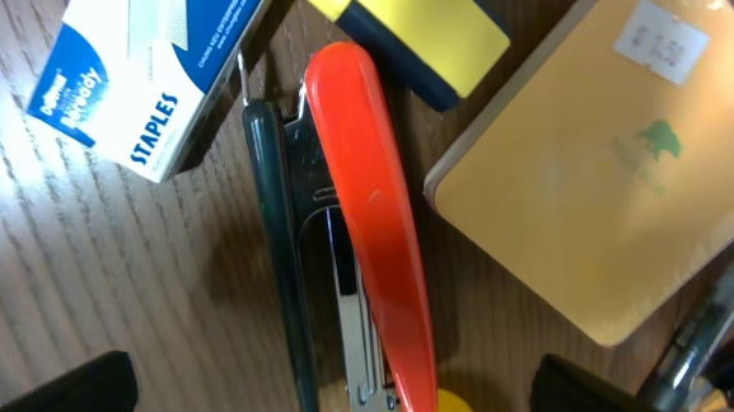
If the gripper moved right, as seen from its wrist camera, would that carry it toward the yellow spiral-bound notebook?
yes

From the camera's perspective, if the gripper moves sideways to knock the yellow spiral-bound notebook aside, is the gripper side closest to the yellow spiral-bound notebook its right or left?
right

